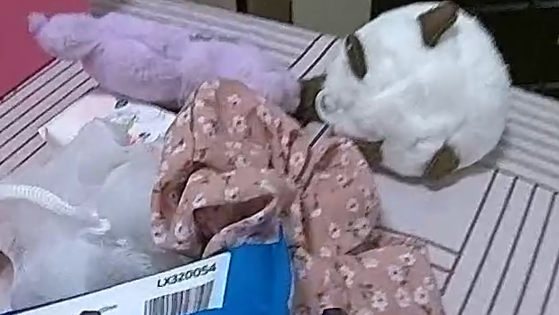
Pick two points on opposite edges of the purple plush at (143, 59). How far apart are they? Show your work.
True span ~ 12.1 cm
Endpoints: (33, 34), (299, 95)
Span in pixels = sqrt((299 - 33)**2 + (95 - 34)**2) = 273 px
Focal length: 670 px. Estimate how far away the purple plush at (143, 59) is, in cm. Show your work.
Distance = focal length * true span / span in pixels = 670 * 12.1 / 273 = 29.7 cm
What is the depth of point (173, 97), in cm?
30.3
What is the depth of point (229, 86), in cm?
23.5
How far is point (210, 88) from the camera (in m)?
0.232
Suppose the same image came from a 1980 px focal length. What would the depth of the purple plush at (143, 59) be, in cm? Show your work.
Distance = focal length * true span / span in pixels = 1980 * 12.1 / 273 = 87.8 cm
